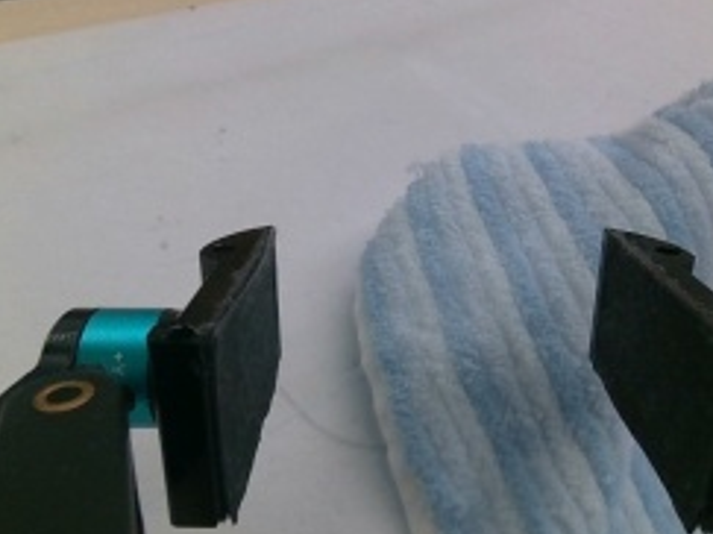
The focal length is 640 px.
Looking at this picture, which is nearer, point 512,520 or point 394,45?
point 512,520

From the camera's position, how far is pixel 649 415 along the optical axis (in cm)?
8.4

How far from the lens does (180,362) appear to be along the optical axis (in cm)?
7.3

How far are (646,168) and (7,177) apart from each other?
0.639 feet

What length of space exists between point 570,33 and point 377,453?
27.4 cm

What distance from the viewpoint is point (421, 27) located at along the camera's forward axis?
1.056ft

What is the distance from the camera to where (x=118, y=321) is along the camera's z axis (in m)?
0.082

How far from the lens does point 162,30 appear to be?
0.285 metres

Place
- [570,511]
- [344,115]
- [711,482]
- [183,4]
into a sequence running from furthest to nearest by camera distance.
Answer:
1. [183,4]
2. [344,115]
3. [570,511]
4. [711,482]

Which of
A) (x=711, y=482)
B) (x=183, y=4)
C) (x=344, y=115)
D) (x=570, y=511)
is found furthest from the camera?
(x=183, y=4)

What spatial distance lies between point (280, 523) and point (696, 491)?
0.100 meters

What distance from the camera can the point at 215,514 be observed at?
0.249 feet

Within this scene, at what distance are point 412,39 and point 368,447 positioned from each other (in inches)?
8.58

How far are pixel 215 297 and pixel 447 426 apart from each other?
87 mm

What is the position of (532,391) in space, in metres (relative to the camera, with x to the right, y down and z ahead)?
(0.042, 0.029, 0.150)

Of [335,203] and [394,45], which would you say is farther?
[394,45]

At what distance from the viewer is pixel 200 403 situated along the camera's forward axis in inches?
2.89

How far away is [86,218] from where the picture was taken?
203 mm

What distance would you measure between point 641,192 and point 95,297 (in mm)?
149

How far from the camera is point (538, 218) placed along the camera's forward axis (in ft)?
0.467

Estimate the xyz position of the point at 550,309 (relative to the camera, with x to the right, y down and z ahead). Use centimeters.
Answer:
(4.1, 0.9, 13.4)

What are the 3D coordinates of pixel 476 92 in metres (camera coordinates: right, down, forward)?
(0.055, -0.080, 0.287)

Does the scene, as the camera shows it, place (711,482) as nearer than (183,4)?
Yes
